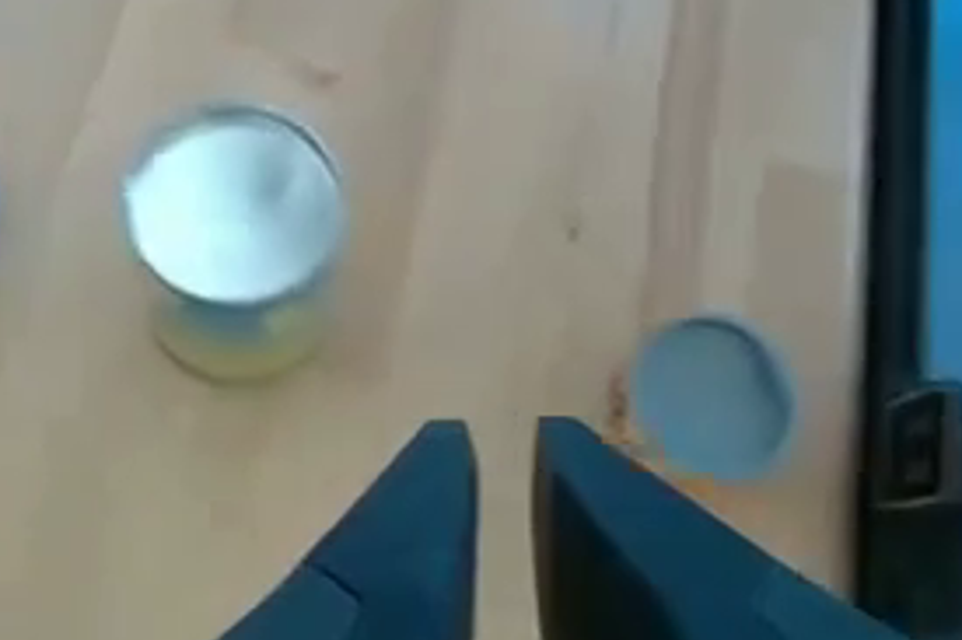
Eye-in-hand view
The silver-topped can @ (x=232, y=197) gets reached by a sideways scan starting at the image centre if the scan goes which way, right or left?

Left.

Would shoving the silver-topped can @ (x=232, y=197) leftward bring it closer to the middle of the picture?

No.

